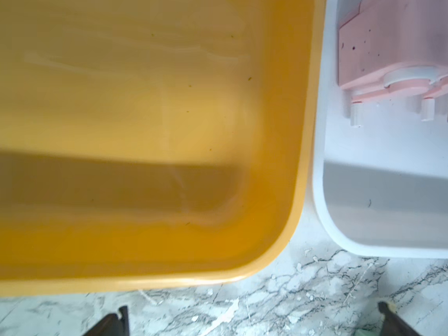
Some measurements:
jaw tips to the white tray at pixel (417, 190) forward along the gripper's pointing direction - 184 mm
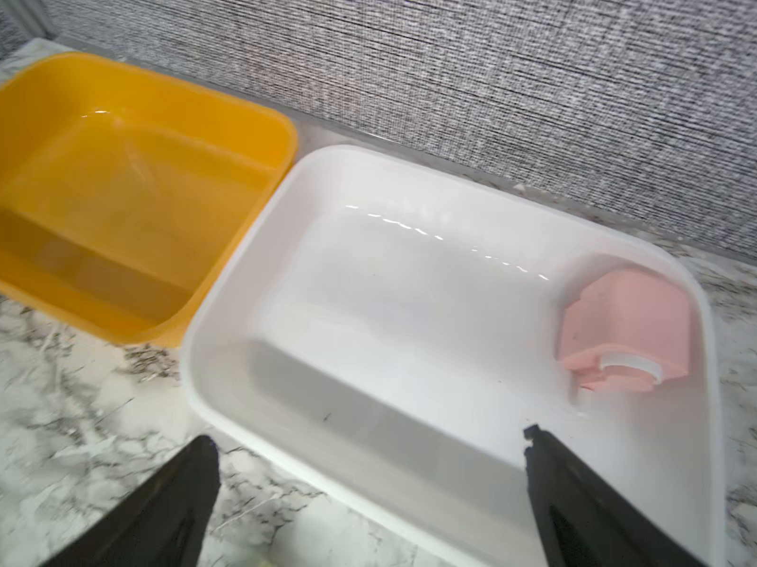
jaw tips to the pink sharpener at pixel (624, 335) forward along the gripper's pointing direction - 116 mm
